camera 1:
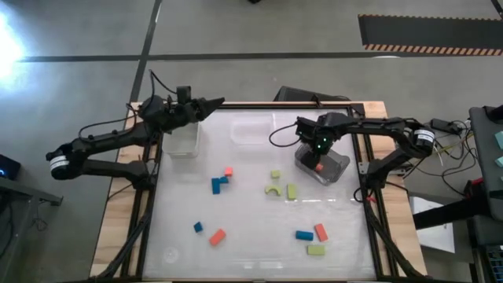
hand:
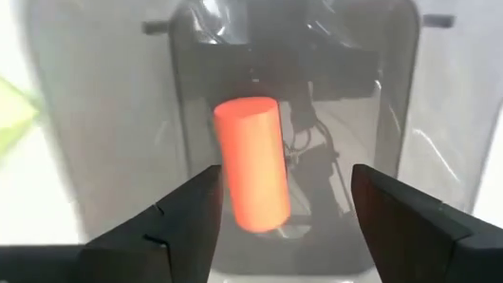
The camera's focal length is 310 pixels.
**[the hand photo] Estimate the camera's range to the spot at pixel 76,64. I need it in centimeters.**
16.8

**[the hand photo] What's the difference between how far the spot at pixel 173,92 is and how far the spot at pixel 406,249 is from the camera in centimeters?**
9.5

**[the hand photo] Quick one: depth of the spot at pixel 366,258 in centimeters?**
20.4

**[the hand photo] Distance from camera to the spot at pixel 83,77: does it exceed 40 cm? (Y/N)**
N

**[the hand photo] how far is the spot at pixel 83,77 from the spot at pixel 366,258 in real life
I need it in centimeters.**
20.5

